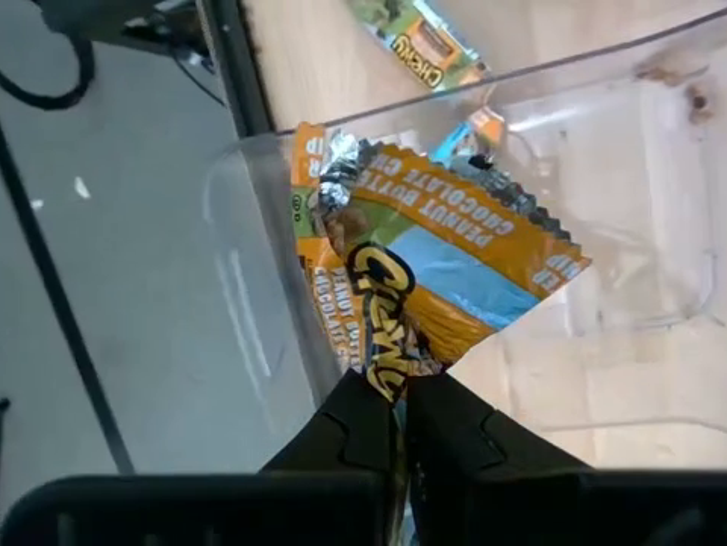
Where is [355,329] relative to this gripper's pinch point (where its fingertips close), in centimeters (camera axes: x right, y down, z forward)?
(-0.6, -1.0, -2.4)

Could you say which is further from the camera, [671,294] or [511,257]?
[671,294]

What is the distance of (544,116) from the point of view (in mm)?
285

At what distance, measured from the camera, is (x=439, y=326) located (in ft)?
0.28

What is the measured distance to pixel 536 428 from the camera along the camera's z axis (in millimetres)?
334

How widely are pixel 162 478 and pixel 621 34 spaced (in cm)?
31.3

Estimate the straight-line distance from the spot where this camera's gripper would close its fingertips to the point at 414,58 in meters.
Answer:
0.22

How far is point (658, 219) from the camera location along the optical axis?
0.941 feet

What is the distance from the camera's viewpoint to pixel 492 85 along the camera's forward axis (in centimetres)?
28.7

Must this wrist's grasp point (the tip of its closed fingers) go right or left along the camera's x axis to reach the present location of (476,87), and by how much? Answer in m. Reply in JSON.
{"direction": "right", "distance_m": 0.061}

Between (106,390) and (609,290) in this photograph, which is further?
(106,390)

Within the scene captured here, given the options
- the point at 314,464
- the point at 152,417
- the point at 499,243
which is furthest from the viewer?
the point at 152,417

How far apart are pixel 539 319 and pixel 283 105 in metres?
0.21

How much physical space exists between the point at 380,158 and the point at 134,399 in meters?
1.64

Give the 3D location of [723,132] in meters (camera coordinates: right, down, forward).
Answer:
(0.191, -0.075, 0.270)

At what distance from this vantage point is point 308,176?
0.09 metres

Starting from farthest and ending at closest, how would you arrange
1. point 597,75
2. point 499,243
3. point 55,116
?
point 55,116, point 597,75, point 499,243

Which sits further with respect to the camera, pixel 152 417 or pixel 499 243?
pixel 152 417

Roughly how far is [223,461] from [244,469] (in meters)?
0.07

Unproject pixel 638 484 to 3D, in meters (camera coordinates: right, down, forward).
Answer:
(0.020, 0.015, 0.035)

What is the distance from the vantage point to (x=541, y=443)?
0.07 metres

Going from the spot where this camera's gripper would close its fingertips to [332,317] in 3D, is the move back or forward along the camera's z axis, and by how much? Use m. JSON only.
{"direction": "back", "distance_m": 0.023}

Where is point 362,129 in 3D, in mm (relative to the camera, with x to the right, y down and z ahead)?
(-1, -90, 309)

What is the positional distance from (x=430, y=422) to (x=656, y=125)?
0.27m

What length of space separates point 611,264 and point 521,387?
9.6 centimetres

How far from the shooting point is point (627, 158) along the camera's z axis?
0.28m

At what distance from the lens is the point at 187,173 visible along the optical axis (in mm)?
1238
